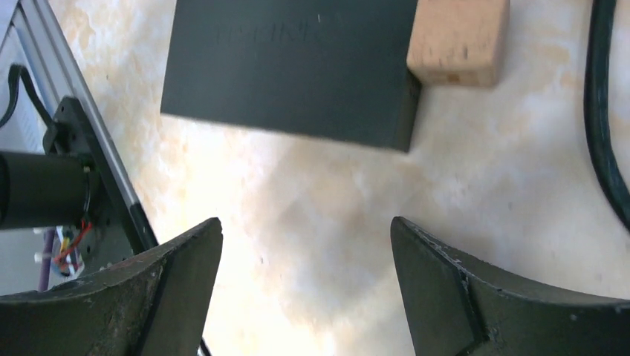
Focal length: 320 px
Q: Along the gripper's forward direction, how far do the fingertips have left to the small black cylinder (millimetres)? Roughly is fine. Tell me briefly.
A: 80 mm.
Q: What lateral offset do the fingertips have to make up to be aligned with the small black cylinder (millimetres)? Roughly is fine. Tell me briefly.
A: It comes to 207 mm left.
